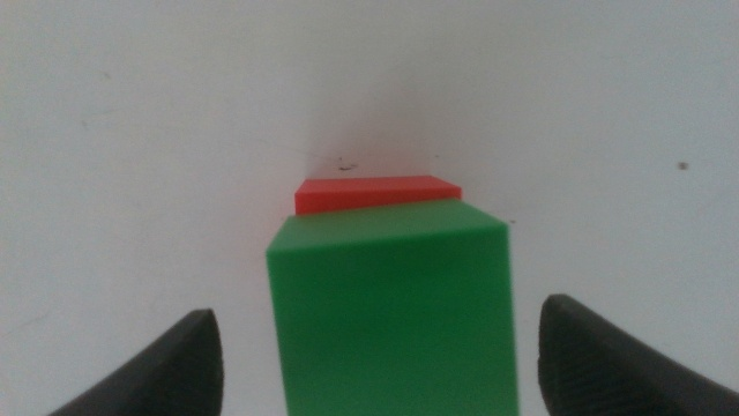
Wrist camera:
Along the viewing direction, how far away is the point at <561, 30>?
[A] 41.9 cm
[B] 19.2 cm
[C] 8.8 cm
[B]
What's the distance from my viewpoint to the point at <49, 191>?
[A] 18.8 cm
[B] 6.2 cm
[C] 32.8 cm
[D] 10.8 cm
[A]
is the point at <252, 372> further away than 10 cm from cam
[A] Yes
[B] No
[A]
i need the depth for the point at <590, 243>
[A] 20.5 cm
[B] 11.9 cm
[A]
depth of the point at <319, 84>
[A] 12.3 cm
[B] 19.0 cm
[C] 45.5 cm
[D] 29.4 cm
[B]
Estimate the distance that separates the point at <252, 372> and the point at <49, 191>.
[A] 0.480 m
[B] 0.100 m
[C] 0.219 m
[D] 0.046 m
[B]
